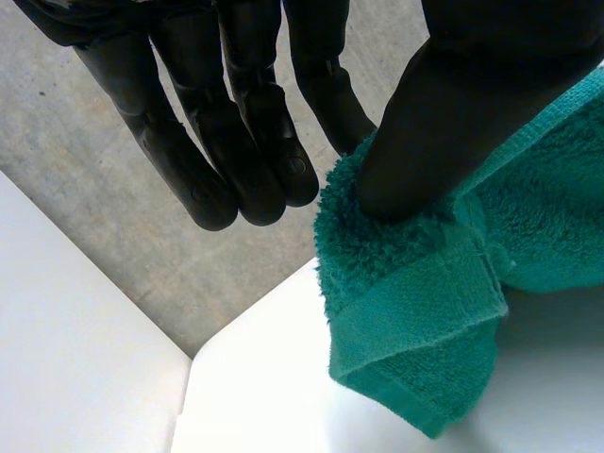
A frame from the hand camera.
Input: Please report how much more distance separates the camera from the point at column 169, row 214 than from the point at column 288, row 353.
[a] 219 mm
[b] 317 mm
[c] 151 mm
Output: c
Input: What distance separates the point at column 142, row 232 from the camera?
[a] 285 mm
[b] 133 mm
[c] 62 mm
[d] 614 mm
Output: d
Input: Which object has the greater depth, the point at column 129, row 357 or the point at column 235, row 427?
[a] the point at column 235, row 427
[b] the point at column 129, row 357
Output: b
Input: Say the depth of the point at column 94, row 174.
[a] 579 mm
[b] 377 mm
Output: a
